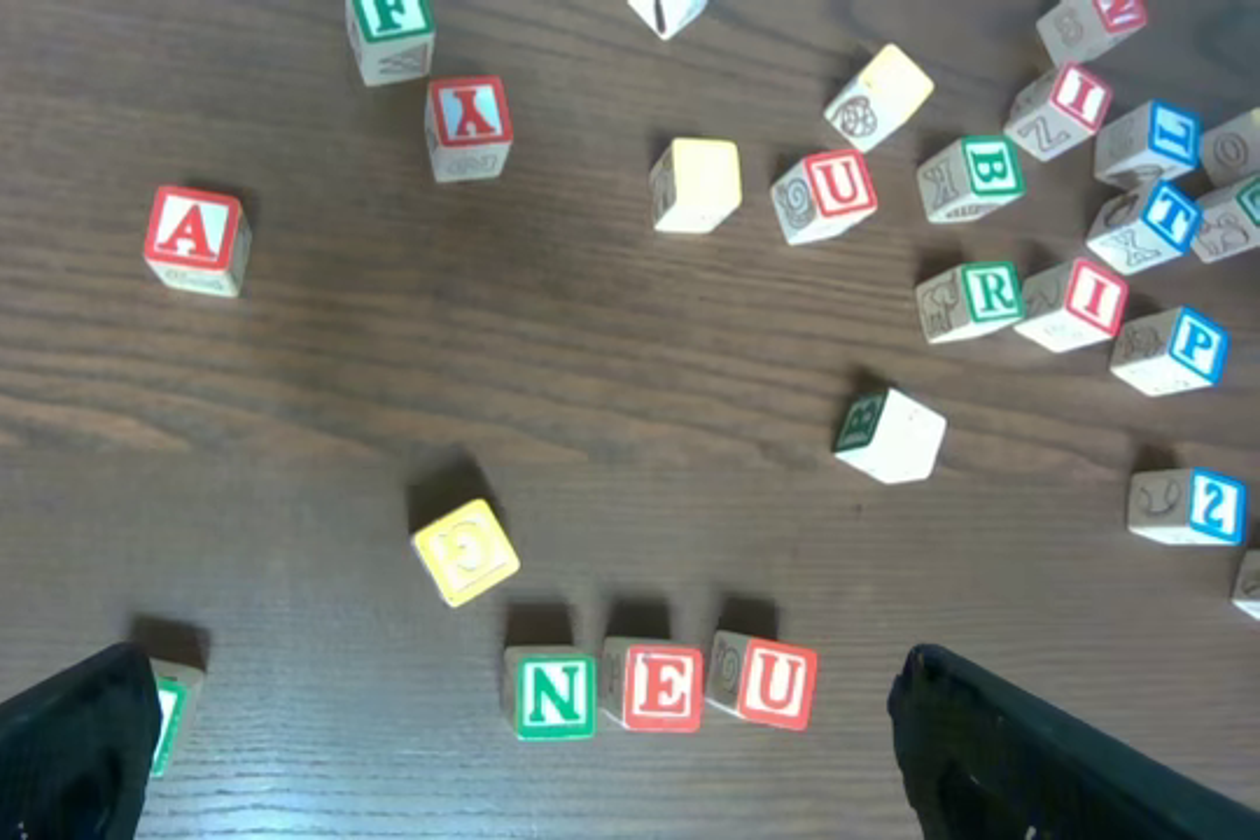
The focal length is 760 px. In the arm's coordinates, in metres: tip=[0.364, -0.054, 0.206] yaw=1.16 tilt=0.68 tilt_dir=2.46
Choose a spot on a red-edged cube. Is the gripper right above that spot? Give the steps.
Red-edged cube: pixel (649, 696)
Spot straight below the gripper: (401, 607)
Offset right in the picture ≈ 0.091 m
Offset up in the picture ≈ -0.032 m
Picture right, in the arm's axes = (cos(yaw), sin(yaw)) = (cos(1.16), sin(1.16)) = (0.399, 0.917)
Picture up, in the arm's axes = (-sin(yaw), cos(yaw)) = (-0.917, 0.399)
Move = offset right × picture right + offset up × picture up = 0.091 × (0.399, 0.917) + (-0.032) × (-0.917, 0.399) = (0.066, 0.071) m
Target = tip + move = (0.364, -0.054) + (0.066, 0.071) = (0.430, 0.017) m
Distance to move = √(0.066² + 0.071²) = 0.097 m
Lined up (within 0.02 m)? 0.097 ≥ 0.02, so no
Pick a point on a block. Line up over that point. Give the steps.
Block: pixel (894, 430)
Spot straight below the gripper: (401, 607)
Offset right in the picture ≈ 0.203 m
Offset up in the picture ≈ 0.073 m
Picture right, in the arm's axes = (cos(yaw), sin(yaw)) = (cos(1.16), sin(1.16)) = (0.399, 0.917)
Picture up, in the arm's axes = (-sin(yaw), cos(yaw)) = (-0.917, 0.399)
Move = offset right × picture right + offset up × picture up = 0.203 × (0.399, 0.917) + 0.073 × (-0.917, 0.399) = (0.014, 0.215) m
Target = tip + move = (0.364, -0.054) + (0.014, 0.215) = (0.378, 0.161) m
Distance to move = √(0.014² + 0.215²) = 0.215 m
Lined up to begin with (within 0.02 m)? 0.215 ≥ 0.02, so no
